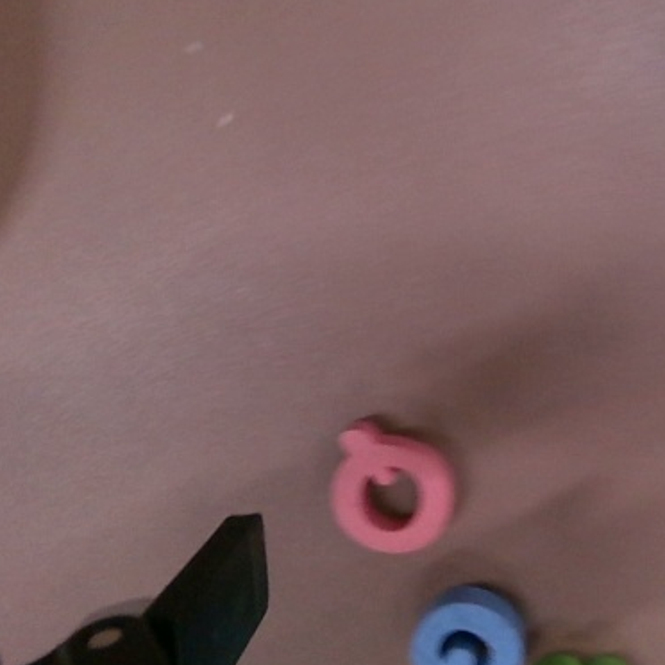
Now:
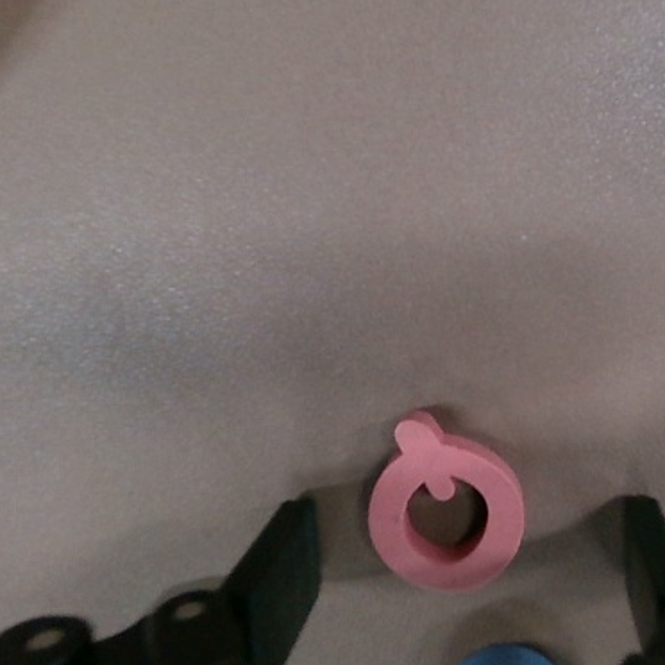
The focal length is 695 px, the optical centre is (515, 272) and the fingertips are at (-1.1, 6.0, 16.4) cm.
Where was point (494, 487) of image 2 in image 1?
[426, 470]
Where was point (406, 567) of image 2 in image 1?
[370, 538]
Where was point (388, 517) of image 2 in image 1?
[350, 503]
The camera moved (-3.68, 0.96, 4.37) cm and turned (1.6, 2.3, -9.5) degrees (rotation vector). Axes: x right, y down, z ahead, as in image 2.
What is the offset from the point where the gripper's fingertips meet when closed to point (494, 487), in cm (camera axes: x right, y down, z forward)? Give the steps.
Match in image 1: (426, 470)
Lens distortion: small
Corrected for the turn = (426, 470) rotated by (-1.6, -2.3, 9.5) degrees = (363, 472)
Parallax in x = 363 − 494 = -131 px
Pixels from centre = 363 − 515 = -152 px
Depth = (focal length × move right − pixels from centre × move ahead) / parallax = (695 × (-3.68) − (-152) × 4.37) / (-131) = (-2557.6 − (-664.24)) / (-131) = -1893.36 / (-131) = 14.5 cm
Right of the camera = (x − centre x) × depth / focal length = (494 − 515) × 14.5 / 695 = -0.4 cm
Down from the camera = (y − centre y) × depth / focal length = (487 − 272) × 14.5 / 695 = 4.5 cm
Offset = (right, down, depth) − fingertips = (-0.4, 4.5, 14.5) − (-1.1, 6.0, 16.4) = (0.7, -1.5, -1.9) cm
Between the fingers? maybe
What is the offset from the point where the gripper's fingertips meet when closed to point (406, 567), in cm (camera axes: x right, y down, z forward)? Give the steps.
Match in image 1: (370, 538)
Lens distortion: small
Corrected for the turn = (370, 538) rotated by (-1.6, -2.3, 9.5) degrees = (294, 533)
Parallax in x = 294 − 406 = -112 px
Pixels from centre = 294 − 515 = -221 px
Depth = (focal length × move right − pixels from centre × move ahead) / parallax = (695 × (-3.68) − (-221) × 4.37) / (-112) = (-2557.6 − (-965.77)) / (-112) = -1591.83 / (-112) = 14.2 cm
Right of the camera = (x − centre x) × depth / focal length = (406 − 515) × 14.2 / 695 = -2.2 cm
Down from the camera = (y − centre y) × depth / focal length = (567 − 272) × 14.2 / 695 = 6.0 cm
Offset = (right, down, depth) − fingertips = (-2.2, 6.0, 14.2) − (-1.1, 6.0, 16.4) = (-1.1, 0.0, -2.2) cm
Between the fingers? yes
